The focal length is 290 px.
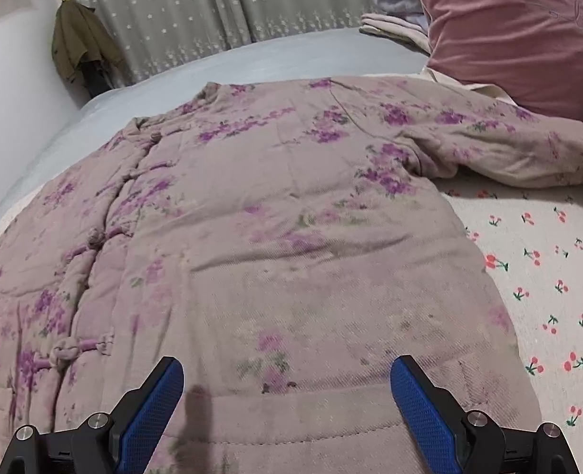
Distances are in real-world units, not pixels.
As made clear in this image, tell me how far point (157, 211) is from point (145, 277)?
0.07 m

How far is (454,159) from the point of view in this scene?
0.647 ft

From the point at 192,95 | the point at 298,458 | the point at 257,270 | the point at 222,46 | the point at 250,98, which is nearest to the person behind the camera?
the point at 298,458

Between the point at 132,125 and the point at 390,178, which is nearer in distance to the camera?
the point at 390,178

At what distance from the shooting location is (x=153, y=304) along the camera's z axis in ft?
0.54

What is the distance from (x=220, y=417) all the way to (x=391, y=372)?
0.254ft

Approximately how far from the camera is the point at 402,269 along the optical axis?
14.4cm

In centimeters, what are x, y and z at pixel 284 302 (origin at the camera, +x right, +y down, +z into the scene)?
(-0.4, 3.3, 14.4)

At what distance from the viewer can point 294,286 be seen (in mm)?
149

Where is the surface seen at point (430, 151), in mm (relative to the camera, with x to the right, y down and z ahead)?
(109, -71, 207)

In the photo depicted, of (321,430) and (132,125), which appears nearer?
(321,430)

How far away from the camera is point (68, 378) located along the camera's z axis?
13.8 cm

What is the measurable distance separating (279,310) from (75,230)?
250mm

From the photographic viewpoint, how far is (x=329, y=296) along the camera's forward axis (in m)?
0.14

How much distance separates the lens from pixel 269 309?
0.14 metres

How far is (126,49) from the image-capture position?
1.65 metres

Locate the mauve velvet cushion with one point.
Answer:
(525,26)

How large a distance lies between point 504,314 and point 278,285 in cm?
12.1
